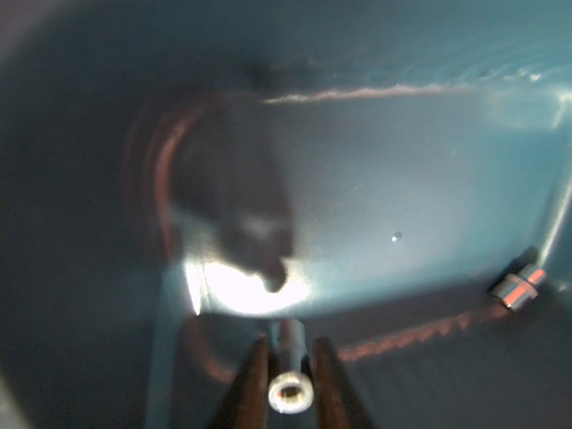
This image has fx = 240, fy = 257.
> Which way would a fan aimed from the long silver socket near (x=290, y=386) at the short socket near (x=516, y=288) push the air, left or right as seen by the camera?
right
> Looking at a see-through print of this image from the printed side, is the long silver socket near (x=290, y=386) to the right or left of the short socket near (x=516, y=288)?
left
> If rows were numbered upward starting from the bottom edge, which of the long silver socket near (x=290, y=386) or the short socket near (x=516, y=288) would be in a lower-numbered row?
the long silver socket
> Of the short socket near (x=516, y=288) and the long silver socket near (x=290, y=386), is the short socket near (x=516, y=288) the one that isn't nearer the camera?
yes
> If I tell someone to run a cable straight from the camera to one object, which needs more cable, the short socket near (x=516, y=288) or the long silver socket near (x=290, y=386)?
the short socket
